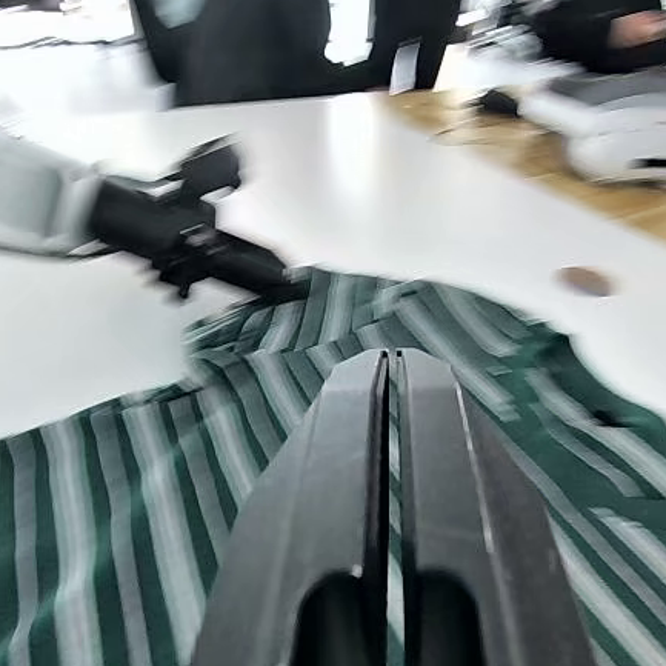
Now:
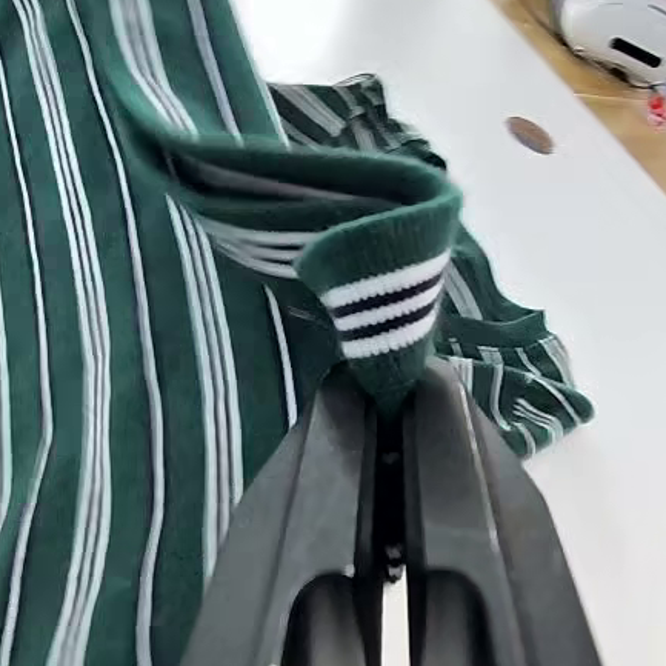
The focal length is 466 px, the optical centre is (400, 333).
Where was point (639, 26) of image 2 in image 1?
[653, 143]
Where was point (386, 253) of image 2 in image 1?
moved
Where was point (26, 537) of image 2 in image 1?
out of view
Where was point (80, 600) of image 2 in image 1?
out of view
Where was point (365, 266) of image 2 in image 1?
moved
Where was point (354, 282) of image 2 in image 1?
moved
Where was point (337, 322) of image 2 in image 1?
moved
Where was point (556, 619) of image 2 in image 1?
on the gripper
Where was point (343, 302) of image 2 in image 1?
moved
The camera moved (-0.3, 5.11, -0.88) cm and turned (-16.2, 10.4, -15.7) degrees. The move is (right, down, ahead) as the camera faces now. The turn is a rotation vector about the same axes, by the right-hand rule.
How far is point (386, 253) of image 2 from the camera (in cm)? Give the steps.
Match in image 1: it moved, so can't triangulate
Estimated depth: about 6.2 cm
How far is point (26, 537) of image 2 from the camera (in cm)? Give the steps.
Match in image 1: out of view, so can't triangulate
Estimated depth: about 14.4 cm
